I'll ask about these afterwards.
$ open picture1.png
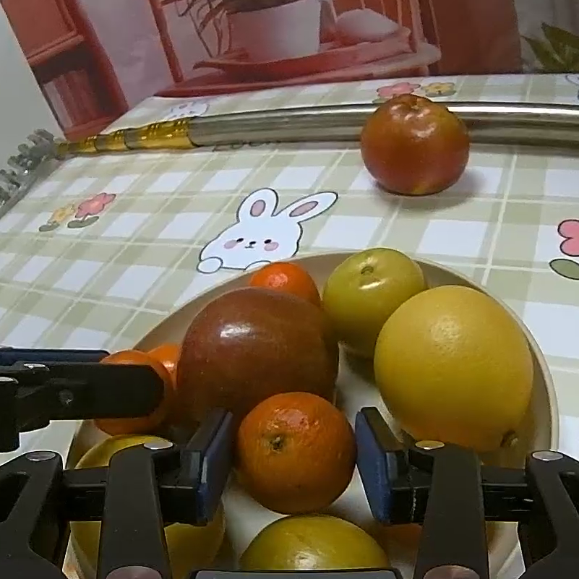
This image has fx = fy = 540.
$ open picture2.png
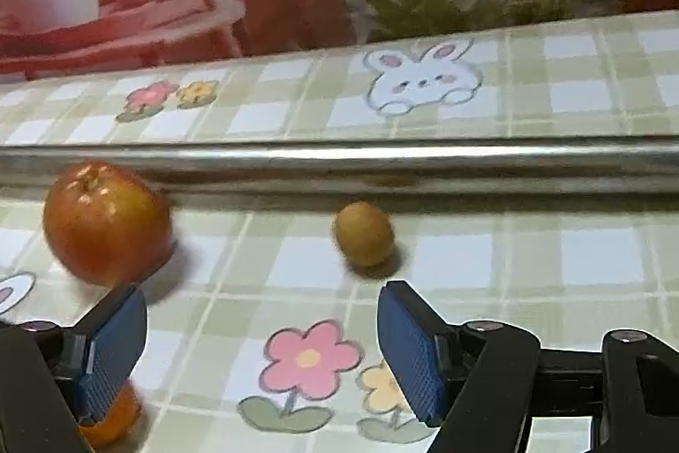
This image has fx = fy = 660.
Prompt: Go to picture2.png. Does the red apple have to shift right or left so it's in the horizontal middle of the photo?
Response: Right.

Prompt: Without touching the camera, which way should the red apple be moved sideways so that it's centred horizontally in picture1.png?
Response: Left.

